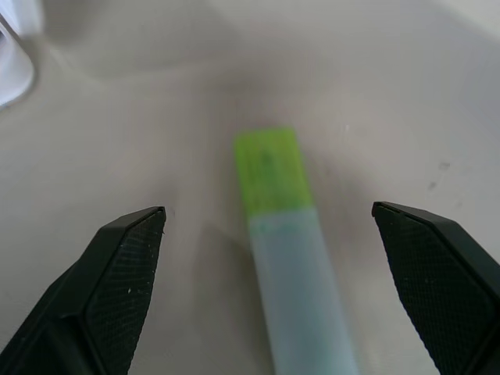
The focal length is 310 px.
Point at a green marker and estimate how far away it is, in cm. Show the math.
Location: (283, 234)
Edge pixels: (255, 263), (325, 248)
Apparent size = sqrt((325 - 255)^2 + (263 - 248)^2) = 72 px
True size: about 2.7 cm
Distance from the camera = focal length * true size / apparent size = 310 * 2.7 / 72 = 11.6 cm
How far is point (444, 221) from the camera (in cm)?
7.5
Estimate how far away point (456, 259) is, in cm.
6.4
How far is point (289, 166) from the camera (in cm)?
12.3
